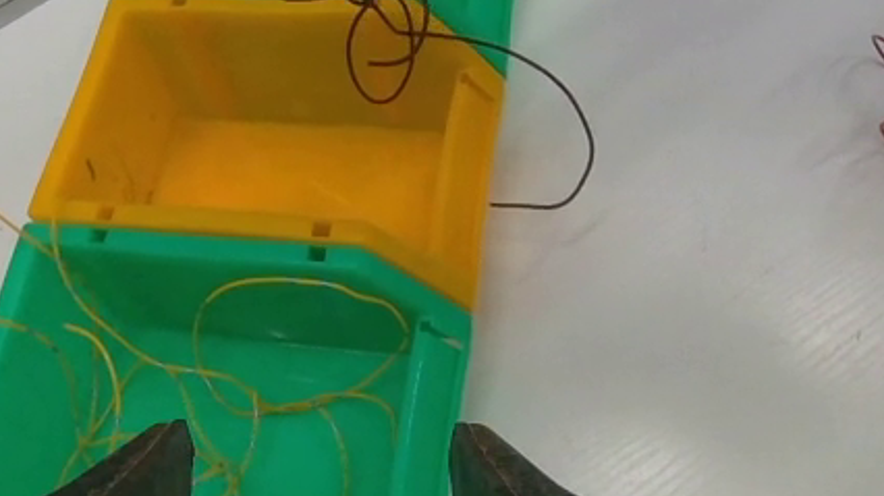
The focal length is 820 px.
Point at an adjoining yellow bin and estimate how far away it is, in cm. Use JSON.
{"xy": [223, 119], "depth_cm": 42.1}
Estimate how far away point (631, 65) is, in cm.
40.2
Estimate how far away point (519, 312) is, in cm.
36.0
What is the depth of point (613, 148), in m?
0.386
